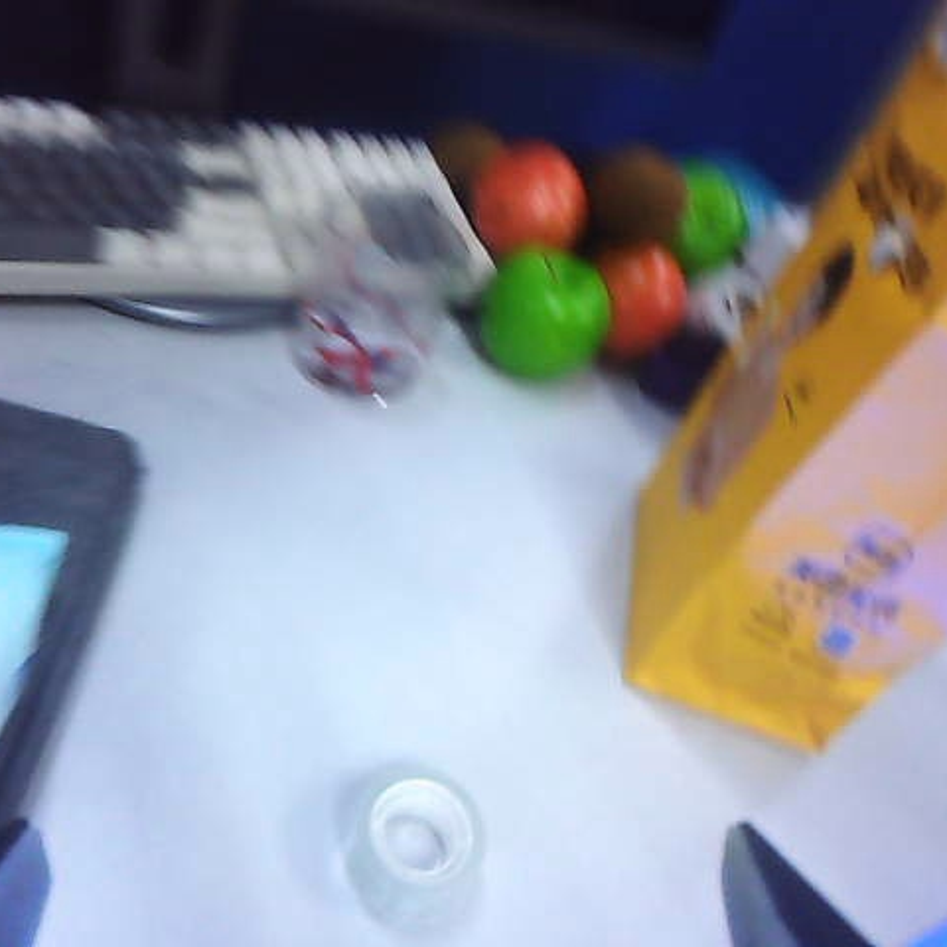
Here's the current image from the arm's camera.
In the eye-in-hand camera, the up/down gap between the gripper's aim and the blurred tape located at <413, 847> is 19.1 cm down.
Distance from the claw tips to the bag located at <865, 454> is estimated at 26.4 cm.
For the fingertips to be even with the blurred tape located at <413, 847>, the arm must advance 15.0 cm.
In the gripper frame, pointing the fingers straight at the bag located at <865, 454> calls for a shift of 14.4 cm right and 6.4 cm down.
